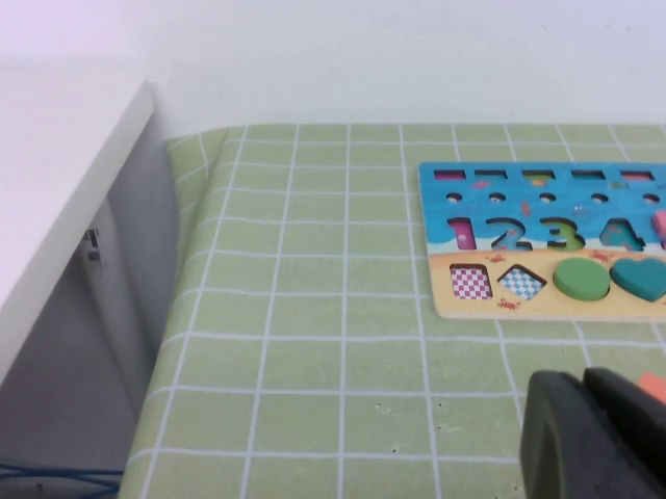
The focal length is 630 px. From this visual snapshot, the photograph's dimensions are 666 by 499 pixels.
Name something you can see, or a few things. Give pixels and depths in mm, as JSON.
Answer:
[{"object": "white panel", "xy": [61, 177], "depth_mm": 470}]

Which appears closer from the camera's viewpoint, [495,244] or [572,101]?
[495,244]

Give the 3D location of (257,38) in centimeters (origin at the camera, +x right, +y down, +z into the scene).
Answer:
(-7.0, -19.5, 57.0)

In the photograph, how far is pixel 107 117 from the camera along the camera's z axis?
53.9 cm

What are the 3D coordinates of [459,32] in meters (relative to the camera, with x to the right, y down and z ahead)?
(0.109, -0.197, 0.561)

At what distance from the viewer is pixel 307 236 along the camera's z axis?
18.71 inches

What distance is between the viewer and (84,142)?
50.8cm

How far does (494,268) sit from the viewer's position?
1.440 feet

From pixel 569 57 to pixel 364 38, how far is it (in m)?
0.18

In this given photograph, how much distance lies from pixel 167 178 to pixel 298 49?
0.642 feet

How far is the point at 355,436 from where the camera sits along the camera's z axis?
0.34 metres

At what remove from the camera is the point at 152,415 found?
352 millimetres

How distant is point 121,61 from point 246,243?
9.69 inches

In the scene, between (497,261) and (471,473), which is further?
(497,261)

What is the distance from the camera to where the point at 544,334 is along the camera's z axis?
0.40 meters

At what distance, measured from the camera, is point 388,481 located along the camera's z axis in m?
0.32

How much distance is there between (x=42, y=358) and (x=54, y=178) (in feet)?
1.14

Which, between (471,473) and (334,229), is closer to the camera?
(471,473)
